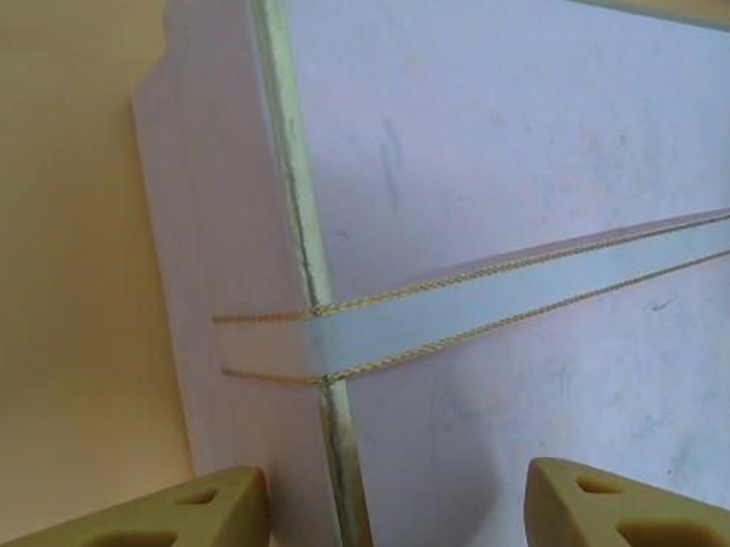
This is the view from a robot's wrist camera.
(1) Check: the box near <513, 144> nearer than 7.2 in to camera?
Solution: yes
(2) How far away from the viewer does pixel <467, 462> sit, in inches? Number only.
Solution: 3.5
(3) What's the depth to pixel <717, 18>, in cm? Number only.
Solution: 30.1
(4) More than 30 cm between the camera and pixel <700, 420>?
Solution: no
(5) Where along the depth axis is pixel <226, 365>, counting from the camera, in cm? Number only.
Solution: 10.1
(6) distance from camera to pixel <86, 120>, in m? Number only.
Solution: 0.127
